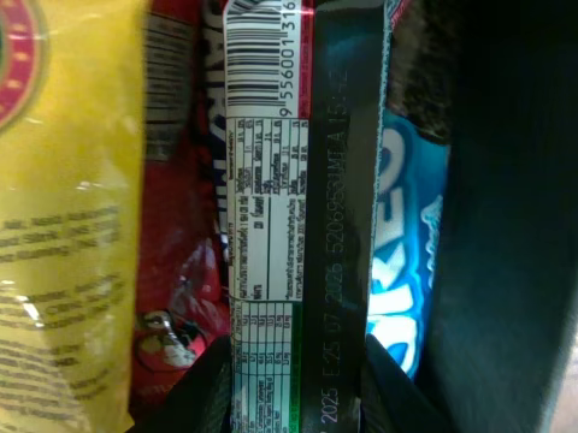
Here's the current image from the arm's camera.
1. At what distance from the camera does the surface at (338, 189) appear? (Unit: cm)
That's 7.4 cm.
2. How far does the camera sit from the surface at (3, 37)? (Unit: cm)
Approximately 5.1 cm.
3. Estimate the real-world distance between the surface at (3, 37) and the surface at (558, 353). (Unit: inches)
Looks like 4.3 in.
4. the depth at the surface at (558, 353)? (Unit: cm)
Its depth is about 7.8 cm.
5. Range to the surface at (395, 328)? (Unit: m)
Roughly 0.120 m from the viewpoint.
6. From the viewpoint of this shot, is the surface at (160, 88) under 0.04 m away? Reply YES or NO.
NO
